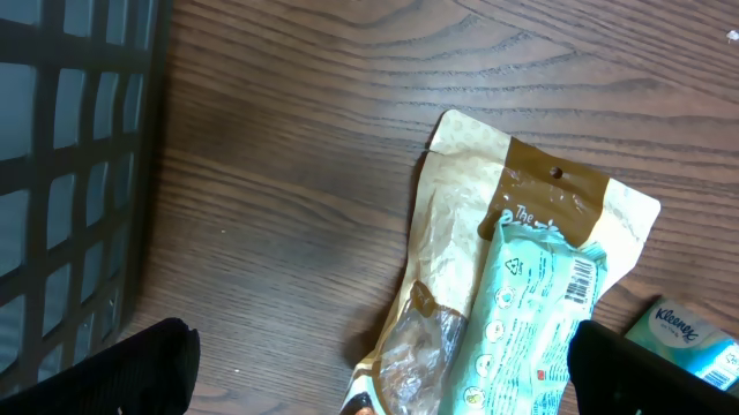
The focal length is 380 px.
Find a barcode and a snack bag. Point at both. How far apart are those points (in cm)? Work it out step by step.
Barcode: at (581, 281), depth ≈ 21.3 cm
Snack bag: at (493, 180), depth ≈ 21.4 cm
Gap across the image ≈ 7.7 cm
Depth gap = 21.4 - 21.3 = 0.1 cm
Straight-line distance = √(gap across the image² + depth gap²) = √(7.7² + 0.1²) = 7.7 cm
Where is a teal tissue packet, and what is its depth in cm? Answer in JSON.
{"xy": [543, 280], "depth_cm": 20.5}
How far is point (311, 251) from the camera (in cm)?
24.2
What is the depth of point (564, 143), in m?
0.226
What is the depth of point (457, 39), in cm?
21.0
